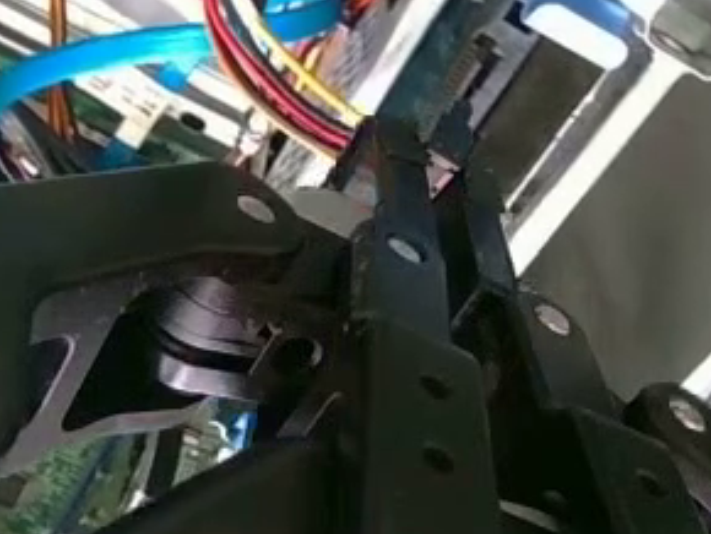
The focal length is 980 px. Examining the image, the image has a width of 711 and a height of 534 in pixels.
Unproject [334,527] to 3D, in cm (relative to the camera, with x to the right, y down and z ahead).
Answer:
(-0.2, 2.0, 7.7)

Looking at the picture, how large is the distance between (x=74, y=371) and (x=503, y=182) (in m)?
0.100

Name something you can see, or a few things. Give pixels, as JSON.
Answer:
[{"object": "light-blue cable", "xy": [99, 60]}]

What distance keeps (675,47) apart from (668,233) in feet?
0.324

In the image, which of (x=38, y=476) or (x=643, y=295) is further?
(x=38, y=476)

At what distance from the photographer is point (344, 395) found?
91mm

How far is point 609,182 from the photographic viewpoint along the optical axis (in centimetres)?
29.7

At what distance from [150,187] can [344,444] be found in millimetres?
38

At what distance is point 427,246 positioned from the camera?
0.407 feet

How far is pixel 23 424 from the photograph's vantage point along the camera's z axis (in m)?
0.072

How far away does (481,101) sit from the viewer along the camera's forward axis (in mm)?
167

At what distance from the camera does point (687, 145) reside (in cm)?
25.9

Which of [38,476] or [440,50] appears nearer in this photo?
[440,50]

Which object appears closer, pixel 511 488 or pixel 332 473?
pixel 332 473

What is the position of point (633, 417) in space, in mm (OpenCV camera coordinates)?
(33, 18, 118)

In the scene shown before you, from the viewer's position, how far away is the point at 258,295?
4.38 inches

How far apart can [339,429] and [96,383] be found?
0.032m

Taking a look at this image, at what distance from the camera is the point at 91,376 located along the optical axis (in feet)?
0.343
